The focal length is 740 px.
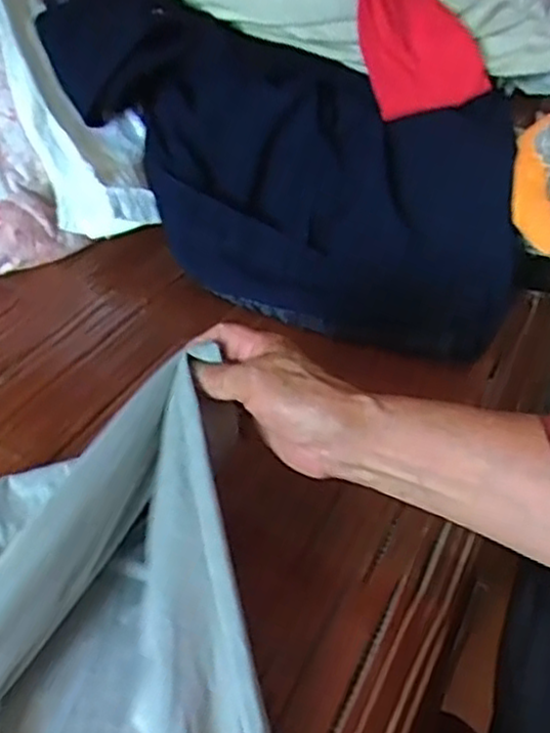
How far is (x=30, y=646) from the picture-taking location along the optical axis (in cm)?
42.1

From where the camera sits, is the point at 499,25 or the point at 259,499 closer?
the point at 259,499

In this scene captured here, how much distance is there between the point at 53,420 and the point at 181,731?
29.9cm

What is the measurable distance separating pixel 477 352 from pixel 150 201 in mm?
359

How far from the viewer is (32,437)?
58.2cm

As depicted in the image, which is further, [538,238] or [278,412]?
[538,238]

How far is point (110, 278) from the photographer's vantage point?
76.0cm

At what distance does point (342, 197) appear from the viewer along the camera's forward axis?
2.453 ft

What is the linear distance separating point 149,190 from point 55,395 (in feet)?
0.758

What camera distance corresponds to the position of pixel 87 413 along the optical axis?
60.6 centimetres

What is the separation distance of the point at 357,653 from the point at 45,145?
0.547 meters

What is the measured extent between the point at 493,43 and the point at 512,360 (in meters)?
0.313

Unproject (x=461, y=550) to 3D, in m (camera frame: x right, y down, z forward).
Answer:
(0.126, 0.124, 0.503)

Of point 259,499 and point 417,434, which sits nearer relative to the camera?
point 417,434

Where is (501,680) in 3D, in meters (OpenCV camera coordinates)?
(0.145, 0.201, 0.474)

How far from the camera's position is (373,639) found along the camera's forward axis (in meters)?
0.512

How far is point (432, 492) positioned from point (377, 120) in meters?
0.438

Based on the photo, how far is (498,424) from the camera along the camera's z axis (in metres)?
0.409

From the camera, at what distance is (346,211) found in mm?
747

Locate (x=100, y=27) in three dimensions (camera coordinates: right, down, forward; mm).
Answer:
(-166, -323, 716)

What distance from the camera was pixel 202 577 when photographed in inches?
16.12

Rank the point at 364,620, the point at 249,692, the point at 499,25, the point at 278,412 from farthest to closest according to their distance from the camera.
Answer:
the point at 499,25
the point at 364,620
the point at 278,412
the point at 249,692

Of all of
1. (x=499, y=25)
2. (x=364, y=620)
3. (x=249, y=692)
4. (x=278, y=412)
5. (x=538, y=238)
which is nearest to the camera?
(x=249, y=692)
